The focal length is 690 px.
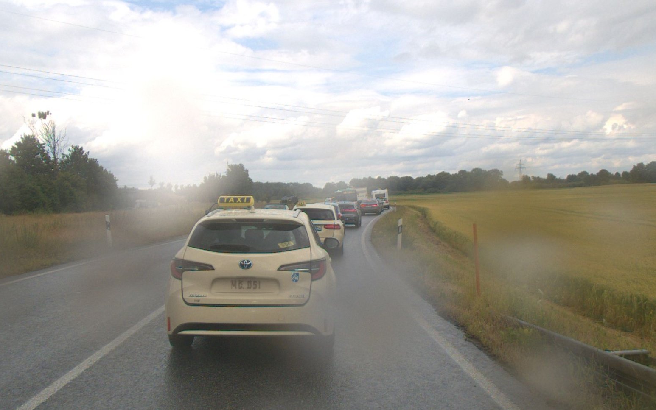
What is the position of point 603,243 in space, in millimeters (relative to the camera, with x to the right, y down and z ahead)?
(11246, 1504, 28390)

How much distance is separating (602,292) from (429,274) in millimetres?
3948

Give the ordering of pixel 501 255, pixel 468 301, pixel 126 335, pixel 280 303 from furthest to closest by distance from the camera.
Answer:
pixel 501 255 > pixel 468 301 > pixel 126 335 > pixel 280 303

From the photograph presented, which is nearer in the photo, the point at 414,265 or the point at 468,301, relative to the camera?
the point at 468,301

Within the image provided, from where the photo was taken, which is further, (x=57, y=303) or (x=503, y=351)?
(x=57, y=303)

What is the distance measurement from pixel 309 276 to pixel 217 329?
97 centimetres

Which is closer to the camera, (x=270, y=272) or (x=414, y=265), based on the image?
(x=270, y=272)

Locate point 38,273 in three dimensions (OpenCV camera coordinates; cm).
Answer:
(-624, 141, 1458)

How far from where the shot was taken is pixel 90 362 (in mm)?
6546

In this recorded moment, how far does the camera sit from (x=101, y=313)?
935cm

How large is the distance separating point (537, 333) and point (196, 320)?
3518 mm

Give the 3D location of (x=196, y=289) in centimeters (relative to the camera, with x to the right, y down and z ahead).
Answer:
(-121, 75, 628)

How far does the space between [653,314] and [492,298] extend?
427 cm

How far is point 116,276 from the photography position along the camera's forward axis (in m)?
14.0

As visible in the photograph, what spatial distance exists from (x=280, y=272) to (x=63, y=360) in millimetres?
2323

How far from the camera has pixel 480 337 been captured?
7.87 meters

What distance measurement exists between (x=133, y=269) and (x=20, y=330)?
23.9 feet

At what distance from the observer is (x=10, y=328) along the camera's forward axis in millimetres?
8327

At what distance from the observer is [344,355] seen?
662 cm

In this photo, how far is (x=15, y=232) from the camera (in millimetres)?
31111

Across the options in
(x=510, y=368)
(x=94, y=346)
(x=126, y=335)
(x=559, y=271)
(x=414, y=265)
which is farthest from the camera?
(x=559, y=271)

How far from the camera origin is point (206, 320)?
621 centimetres

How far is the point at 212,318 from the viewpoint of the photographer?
20.4 feet
